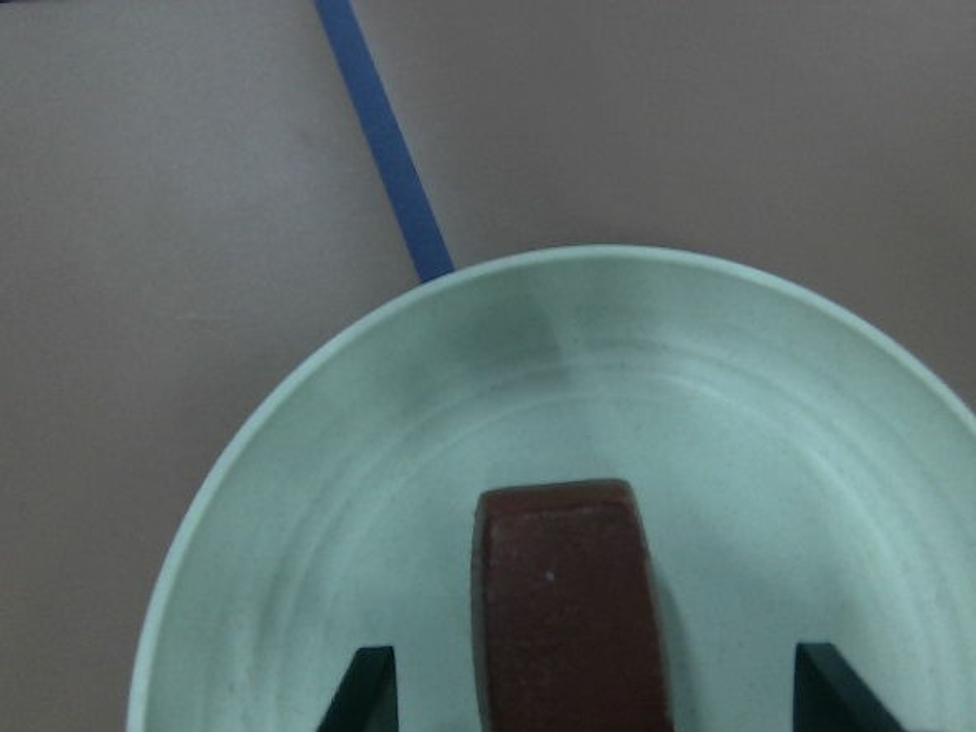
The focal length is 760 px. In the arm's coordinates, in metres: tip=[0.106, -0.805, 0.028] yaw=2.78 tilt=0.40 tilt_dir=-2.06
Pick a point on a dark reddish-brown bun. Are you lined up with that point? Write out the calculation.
Dark reddish-brown bun: pixel (572, 625)
Where the gripper would land: (591, 672)
Gap right in the image: about -0.007 m
Gap up in the image: about 0.010 m
Image right, in the arm's axes = (cos(yaw), sin(yaw)) = (cos(2.78), sin(2.78)) = (-0.935, 0.354)
Image up, in the arm's axes = (-sin(yaw), cos(yaw)) = (-0.354, -0.935)
Move = gap right * image right + gap up * image up = -0.007 * (-0.935, 0.354) + 0.010 * (-0.354, -0.935) = (0.003, -0.012) m
Goal = tip + move = (0.106, -0.805) + (0.003, -0.012) = (0.109, -0.817) m
Distance to move = sqrt(0.003^2 + (-0.012)^2) = 0.012 m
Lined up (within 0.02 m)? 0.012 < 0.02, so yes
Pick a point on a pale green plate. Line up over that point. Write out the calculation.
Pale green plate: pixel (742, 431)
Where the gripper would land: (591, 672)
Gap right in the image: about 0.041 m
Gap up in the image: about 0.056 m
Image right, in the arm's axes = (cos(yaw), sin(yaw)) = (cos(2.78), sin(2.78)) = (-0.935, 0.354)
Image up, in the arm's axes = (-sin(yaw), cos(yaw)) = (-0.354, -0.935)
Move = gap right * image right + gap up * image up = 0.041 * (-0.935, 0.354) + 0.056 * (-0.354, -0.935) = (-0.058, -0.038) m
Goal = tip + move = (0.106, -0.805) + (-0.058, -0.038) = (0.048, -0.843) m
Distance to move = sqrt((-0.058)^2 + (-0.038)^2) = 0.069 m
Already lined up (within 0.02 m)? 0.069 >= 0.02, so no
